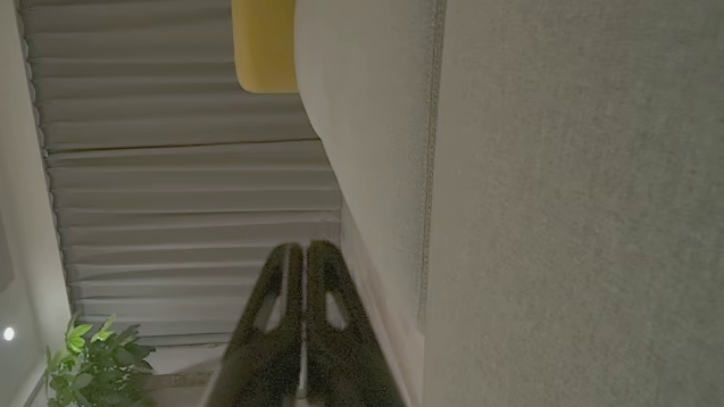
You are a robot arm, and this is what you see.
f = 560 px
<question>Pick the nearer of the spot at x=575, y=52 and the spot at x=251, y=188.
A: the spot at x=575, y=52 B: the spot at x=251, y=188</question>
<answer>A</answer>
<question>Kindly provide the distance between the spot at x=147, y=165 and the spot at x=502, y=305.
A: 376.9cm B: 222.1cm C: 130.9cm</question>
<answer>A</answer>
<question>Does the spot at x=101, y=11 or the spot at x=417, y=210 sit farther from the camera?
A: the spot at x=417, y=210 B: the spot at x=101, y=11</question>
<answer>B</answer>
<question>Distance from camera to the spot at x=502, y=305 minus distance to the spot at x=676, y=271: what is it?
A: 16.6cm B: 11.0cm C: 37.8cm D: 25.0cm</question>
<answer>B</answer>
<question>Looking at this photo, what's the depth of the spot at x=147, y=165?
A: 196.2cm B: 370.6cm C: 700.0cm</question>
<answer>B</answer>
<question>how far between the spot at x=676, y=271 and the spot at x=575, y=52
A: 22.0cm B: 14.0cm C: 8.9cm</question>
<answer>C</answer>
